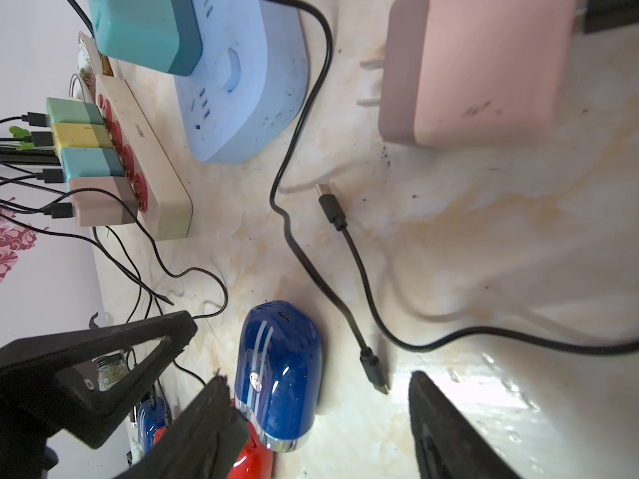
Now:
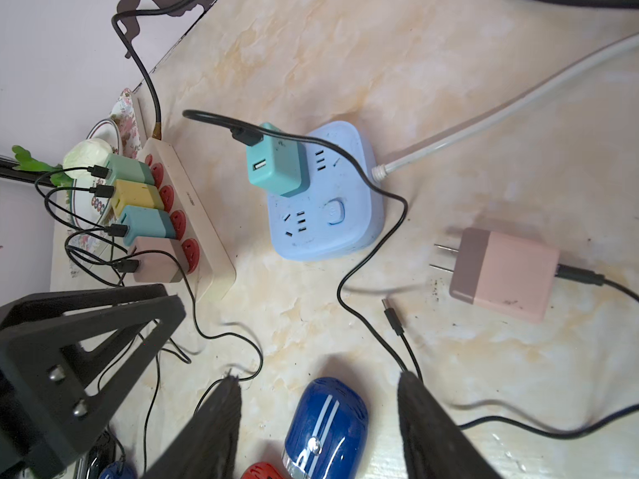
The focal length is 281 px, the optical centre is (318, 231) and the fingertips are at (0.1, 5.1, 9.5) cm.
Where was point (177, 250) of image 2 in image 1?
[121, 188]
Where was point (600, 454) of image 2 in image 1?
out of view
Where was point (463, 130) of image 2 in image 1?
out of view
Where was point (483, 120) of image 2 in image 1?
out of view
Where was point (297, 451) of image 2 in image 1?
[242, 388]
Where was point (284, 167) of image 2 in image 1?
[138, 15]
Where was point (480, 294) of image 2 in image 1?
[422, 114]
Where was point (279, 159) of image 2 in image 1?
[124, 4]
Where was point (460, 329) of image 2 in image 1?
[423, 202]
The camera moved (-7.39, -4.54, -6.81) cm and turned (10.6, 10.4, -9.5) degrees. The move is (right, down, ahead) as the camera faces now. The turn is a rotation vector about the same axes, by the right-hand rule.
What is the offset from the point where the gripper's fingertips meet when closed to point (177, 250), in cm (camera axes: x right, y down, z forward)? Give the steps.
Match in image 1: (121, 188)
Lens distortion: small
Without the rotation = (121, 188) rotated by (-10.6, -10.4, 9.5) degrees = (47, 197)
Shift in x = 47 − 177 = -130 px
Pixels from centre = 47 − 318 = -271 px
Depth = (focal length × move right − pixels from centre × move ahead) ÷ shift = (281 × (-7.39) − (-271) × (-6.81)) ÷ (-130) = (-2076.59 − 1845.51) ÷ (-130) = -3922.1 ÷ (-130) = 30.2 cm
Right of the camera = (x − centre x) × depth ÷ focal length = (177 − 318) × 30.2 ÷ 281 = -15.2 cm
Down from the camera = (y − centre y) × depth ÷ focal length = (250 − 231) × 30.2 ÷ 281 = 2.0 cm
Offset = (right, down, depth) − fingertips = (-15.2, 2.0, 30.2) − (0.1, 5.1, 9.5) = (-15.3, -3.1, 20.7) cm
Would closing now pinch that exact spot? no
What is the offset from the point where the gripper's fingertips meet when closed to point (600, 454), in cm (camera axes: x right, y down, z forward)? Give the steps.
Match in image 1: out of view, so can't triangulate
Depth ≈ 14.6 cm
Right of the camera ≈ 14.7 cm
Down from the camera ≈ 10.8 cm
Offset = (right, down, depth) − fingertips = (14.7, 10.8, 14.6) − (0.1, 5.1, 9.5) = (14.6, 5.7, 5.1) cm
Would closing now pinch that exact spot? no
